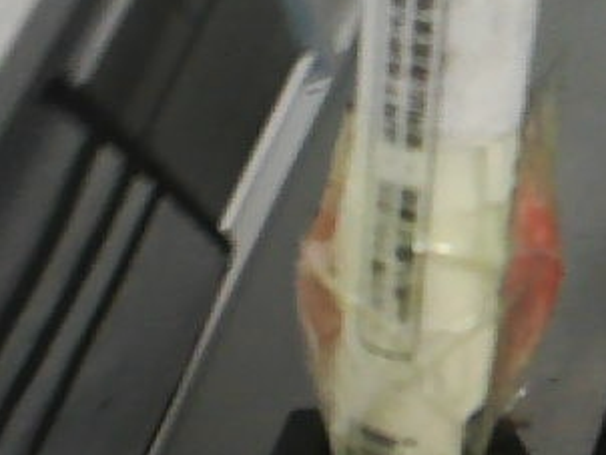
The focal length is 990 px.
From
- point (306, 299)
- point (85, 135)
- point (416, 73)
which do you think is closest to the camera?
point (416, 73)

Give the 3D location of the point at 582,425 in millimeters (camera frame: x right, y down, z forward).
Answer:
(287, 204, 998)

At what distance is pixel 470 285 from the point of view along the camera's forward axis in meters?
0.09

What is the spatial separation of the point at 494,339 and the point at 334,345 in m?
0.02

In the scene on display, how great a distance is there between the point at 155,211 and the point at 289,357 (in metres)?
0.58

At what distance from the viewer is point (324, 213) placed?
0.323 ft

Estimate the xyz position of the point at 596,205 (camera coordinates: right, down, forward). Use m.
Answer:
(0.319, -0.024, 1.050)

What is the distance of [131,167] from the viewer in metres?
0.45

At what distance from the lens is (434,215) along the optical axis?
0.08m

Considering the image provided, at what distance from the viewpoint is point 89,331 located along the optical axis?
1.541ft

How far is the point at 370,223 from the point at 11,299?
33.5 cm

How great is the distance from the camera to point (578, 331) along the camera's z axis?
1020mm

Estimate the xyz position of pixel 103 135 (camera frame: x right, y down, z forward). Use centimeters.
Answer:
(-8.2, -3.8, 41.8)

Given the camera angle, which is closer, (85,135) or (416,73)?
(416,73)

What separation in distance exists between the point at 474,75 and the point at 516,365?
0.123ft

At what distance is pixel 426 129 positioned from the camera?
0.08 meters

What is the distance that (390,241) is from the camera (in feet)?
0.28

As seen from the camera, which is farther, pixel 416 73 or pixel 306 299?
pixel 306 299

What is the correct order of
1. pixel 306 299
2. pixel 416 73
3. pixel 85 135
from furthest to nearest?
pixel 85 135
pixel 306 299
pixel 416 73

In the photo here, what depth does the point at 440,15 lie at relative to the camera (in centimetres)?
7.5
